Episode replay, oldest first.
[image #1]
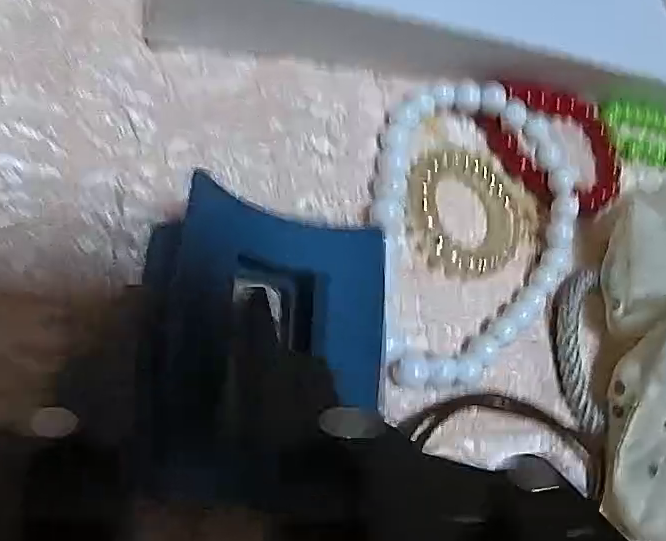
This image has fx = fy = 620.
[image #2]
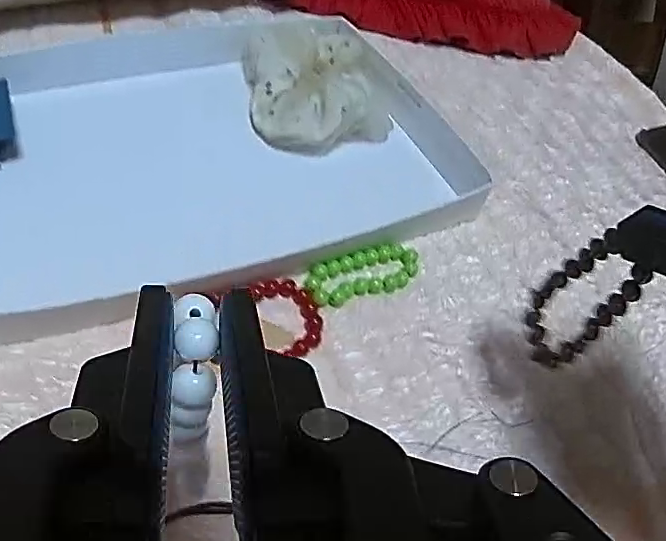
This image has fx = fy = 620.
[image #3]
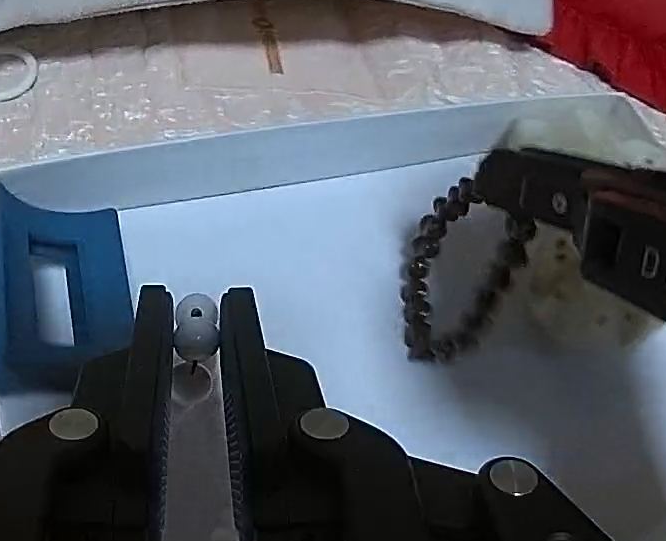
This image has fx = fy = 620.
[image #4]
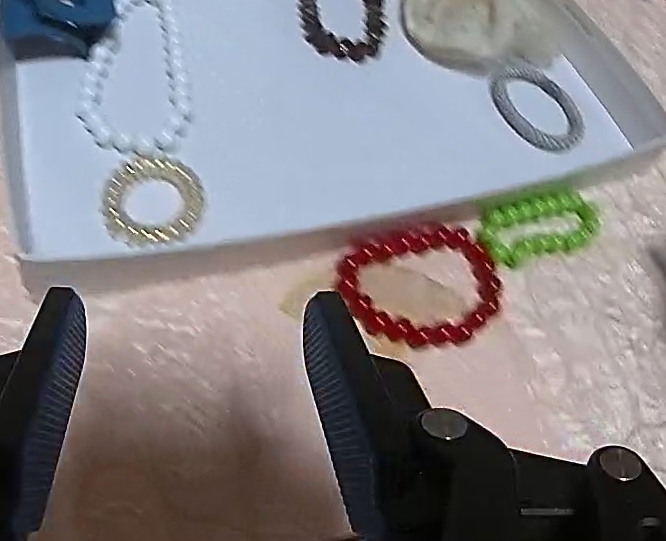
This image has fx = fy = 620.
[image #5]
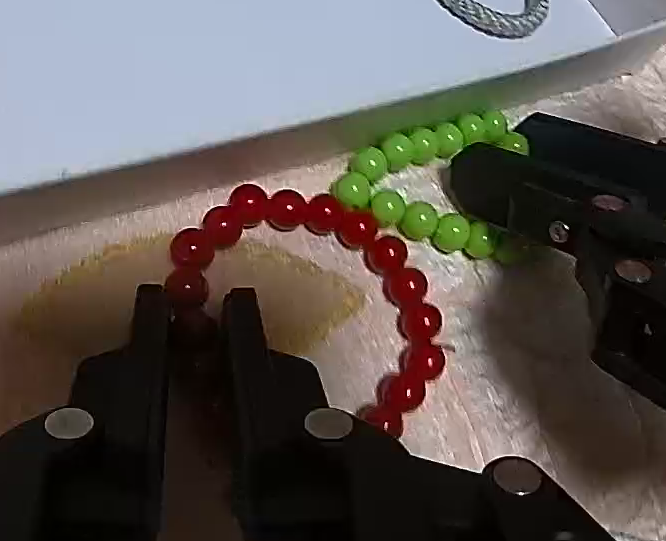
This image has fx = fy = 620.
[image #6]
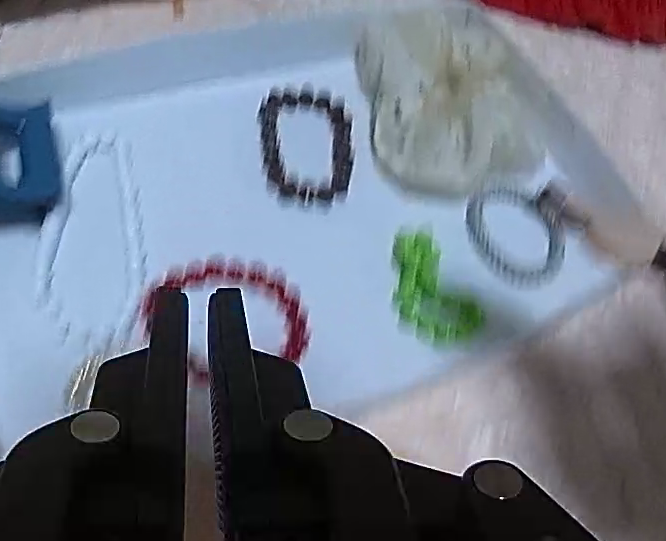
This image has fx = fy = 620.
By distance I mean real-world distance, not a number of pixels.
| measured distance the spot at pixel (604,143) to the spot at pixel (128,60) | 313 mm. |
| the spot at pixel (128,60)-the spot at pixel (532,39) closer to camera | The spot at pixel (128,60). |
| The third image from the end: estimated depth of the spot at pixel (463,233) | 268 mm. |
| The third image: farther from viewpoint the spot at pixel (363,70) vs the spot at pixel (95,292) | The spot at pixel (363,70). |
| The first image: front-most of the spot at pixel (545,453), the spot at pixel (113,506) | The spot at pixel (113,506). |
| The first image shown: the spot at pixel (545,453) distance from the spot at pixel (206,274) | 122 mm. |
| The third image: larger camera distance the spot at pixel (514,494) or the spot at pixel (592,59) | The spot at pixel (592,59). |
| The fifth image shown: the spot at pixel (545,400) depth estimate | 151 mm. |
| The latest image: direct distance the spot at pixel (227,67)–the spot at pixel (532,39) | 248 mm. |
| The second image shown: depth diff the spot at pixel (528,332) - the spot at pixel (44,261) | 53 mm. |
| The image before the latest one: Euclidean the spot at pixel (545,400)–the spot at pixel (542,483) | 78 mm. |
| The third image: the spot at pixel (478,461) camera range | 228 mm. |
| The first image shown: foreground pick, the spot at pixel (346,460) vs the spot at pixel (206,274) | The spot at pixel (346,460). |
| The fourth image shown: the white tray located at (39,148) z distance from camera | 240 mm. |
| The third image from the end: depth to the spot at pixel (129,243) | 227 mm. |
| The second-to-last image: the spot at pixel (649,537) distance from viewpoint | 144 mm. |
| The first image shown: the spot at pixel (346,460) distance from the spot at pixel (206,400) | 42 mm. |
